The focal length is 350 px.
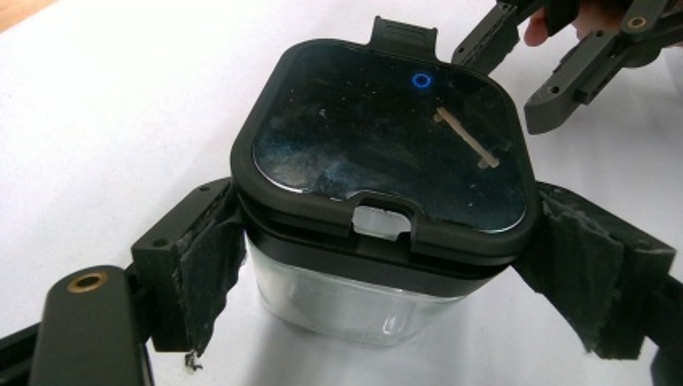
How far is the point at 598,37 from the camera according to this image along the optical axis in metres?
0.137

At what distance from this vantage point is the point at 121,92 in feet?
0.704

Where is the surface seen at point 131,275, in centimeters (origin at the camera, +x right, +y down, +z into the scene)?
(-4.1, 1.6, 6.8)

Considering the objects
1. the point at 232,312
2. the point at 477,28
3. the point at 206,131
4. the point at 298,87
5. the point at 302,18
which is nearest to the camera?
the point at 298,87

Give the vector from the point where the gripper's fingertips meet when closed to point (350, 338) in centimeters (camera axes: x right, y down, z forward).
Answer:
(-0.6, 5.8, 3.2)

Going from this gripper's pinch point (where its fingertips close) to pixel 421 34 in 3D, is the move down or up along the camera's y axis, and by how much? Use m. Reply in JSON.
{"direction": "up", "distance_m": 0.049}

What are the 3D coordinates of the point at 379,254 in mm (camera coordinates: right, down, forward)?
(8, 13, 73)

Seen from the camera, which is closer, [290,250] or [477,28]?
[290,250]

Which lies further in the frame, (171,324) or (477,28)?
(477,28)

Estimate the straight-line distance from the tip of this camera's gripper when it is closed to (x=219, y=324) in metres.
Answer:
0.086

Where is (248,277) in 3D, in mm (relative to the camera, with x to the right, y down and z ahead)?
(-41, 38, 156)

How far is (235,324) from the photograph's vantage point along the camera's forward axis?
14.4cm

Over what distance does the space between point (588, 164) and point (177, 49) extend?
0.288m

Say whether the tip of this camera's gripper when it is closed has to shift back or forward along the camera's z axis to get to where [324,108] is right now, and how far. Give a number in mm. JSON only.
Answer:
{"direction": "back", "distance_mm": 27}

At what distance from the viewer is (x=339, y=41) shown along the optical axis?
9.8cm

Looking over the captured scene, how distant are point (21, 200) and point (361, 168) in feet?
0.594

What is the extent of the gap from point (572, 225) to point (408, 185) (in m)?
0.037

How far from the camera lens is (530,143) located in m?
0.228

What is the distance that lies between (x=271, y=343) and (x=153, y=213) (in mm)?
86

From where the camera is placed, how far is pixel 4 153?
0.179m

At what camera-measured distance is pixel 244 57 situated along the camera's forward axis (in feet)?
0.812

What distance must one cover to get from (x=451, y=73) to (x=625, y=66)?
10.3 cm

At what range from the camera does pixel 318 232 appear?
0.243 ft

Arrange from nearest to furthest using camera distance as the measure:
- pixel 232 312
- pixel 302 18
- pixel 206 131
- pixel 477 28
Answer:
1. pixel 232 312
2. pixel 477 28
3. pixel 206 131
4. pixel 302 18

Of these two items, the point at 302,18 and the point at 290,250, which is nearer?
the point at 290,250

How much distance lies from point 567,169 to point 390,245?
0.198 m

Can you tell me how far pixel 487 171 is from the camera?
0.261ft
